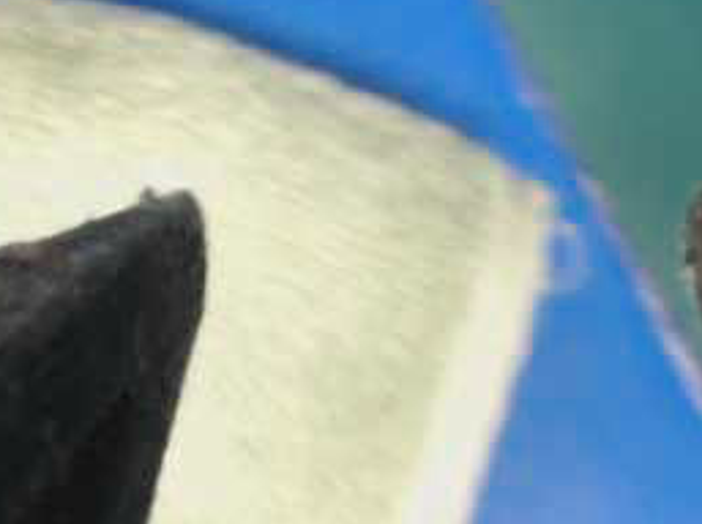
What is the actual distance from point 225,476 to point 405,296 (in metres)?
0.039

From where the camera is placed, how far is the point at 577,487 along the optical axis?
28.9cm

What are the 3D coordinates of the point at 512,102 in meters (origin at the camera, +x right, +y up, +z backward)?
(0.026, 0.026, -0.288)

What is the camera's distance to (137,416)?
0.137 metres

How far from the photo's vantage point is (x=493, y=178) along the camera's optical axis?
11.21 inches

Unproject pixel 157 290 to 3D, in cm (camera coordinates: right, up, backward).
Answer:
(-1.5, -0.2, -13.8)

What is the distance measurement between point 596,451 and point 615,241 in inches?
1.36

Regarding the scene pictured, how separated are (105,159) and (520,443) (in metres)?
0.080

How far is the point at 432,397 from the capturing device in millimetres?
280

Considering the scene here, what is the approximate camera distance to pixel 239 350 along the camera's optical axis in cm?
26.9

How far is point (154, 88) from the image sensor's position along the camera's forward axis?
10.58 inches

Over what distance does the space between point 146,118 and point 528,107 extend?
0.206 feet

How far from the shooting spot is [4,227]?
0.263m

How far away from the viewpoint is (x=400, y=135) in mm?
280

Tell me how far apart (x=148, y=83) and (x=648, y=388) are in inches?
3.80

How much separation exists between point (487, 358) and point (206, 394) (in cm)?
4.6

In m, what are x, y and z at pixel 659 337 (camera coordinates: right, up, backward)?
(0.051, -0.013, -0.294)

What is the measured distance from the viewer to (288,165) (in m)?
0.274
